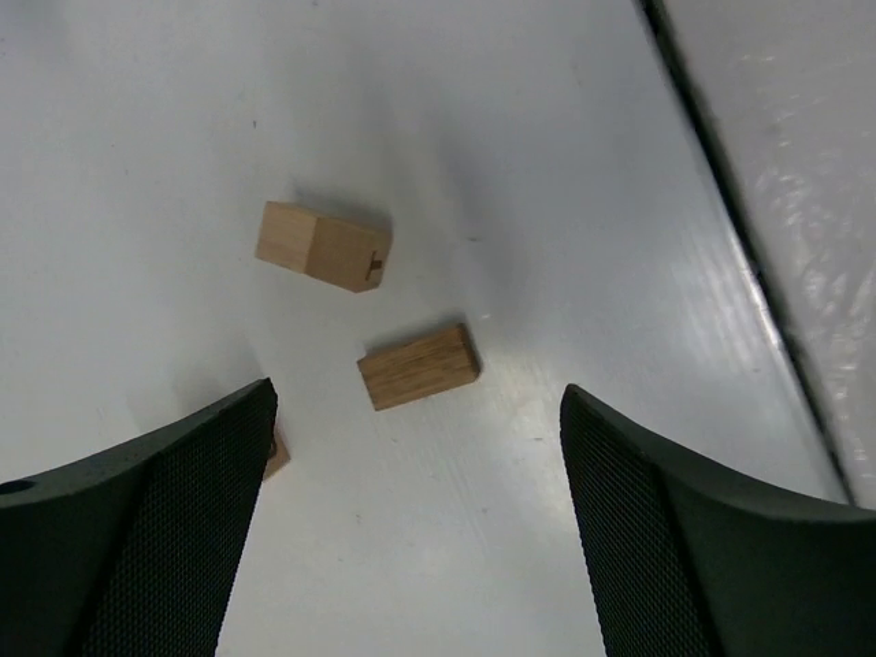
Q: If the wood blocks near (416, 367) were nudged slightly to the left from the camera's view, would the wood blocks near (416, 367) and the dark strip near (732, 205) end up closer together or further apart?
A: Further apart
Q: If my eyes are on the wood blocks near (416, 367) and I'm where the camera is, should I glance right or left to spot the dark strip near (732, 205)?
A: Right
